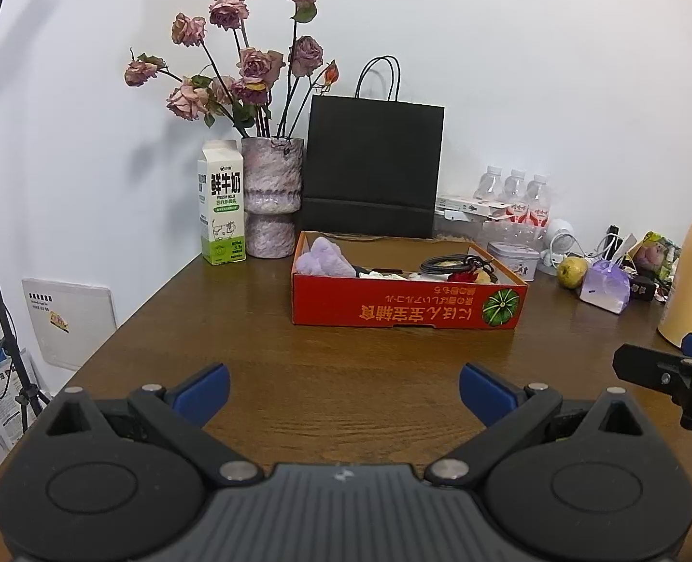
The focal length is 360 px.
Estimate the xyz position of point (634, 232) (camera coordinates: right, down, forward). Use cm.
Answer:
(83.8, -13.6, 79.3)

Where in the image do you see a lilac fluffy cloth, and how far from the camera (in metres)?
(323, 259), 0.439 metres

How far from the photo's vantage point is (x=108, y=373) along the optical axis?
32.1cm

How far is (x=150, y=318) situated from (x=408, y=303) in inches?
13.78

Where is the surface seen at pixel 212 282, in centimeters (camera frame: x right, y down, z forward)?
(-22.4, 0.2, 57.6)

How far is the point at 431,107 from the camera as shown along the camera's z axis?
597 mm

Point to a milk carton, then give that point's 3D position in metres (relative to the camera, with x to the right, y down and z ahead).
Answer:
(221, 203), at (-0.227, -0.140, 0.622)

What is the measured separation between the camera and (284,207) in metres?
0.67

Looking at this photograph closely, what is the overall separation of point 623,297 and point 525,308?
0.24m

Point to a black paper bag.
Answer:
(376, 167)

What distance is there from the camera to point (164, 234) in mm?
802

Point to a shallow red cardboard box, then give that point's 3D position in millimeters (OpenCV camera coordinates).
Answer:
(407, 305), at (80, 31, 461)

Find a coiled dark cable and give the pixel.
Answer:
(444,264)

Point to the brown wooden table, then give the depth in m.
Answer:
(347,380), 0.365 m

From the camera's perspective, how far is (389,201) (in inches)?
26.25

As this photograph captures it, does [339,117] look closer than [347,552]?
No

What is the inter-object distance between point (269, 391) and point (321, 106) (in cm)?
51.1

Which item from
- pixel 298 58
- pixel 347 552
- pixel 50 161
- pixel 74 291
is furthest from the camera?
pixel 74 291

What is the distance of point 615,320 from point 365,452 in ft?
1.83

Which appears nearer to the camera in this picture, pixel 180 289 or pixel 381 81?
pixel 180 289

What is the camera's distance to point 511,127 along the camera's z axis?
2.337ft

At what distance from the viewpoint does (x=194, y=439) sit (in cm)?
6.9

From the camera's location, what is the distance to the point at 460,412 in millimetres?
321
